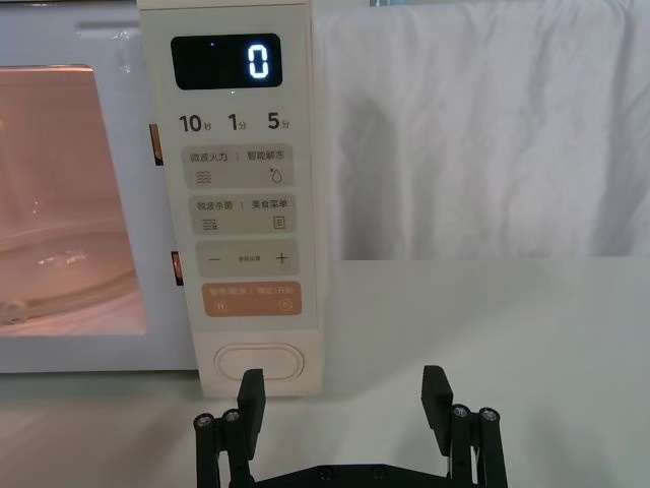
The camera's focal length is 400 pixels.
The camera is separated from pixel (591,103) by 50.3 centimetres.
From the viewpoint of this photo, the orange key at pixel (252,298) is 24.0 centimetres away.
Looking through the camera, the white cloth backdrop at pixel (486,131) is about 52.5 centimetres away.
The 3D distance between the white cloth backdrop at pixel (486,131) and the orange key at pixel (252,298) comes to 42.6 centimetres.
Looking through the camera, pixel (166,365) is about 28.6 centimetres away.
Taking depth into account, pixel (602,221) and pixel (591,103) are 16.6 centimetres apart.
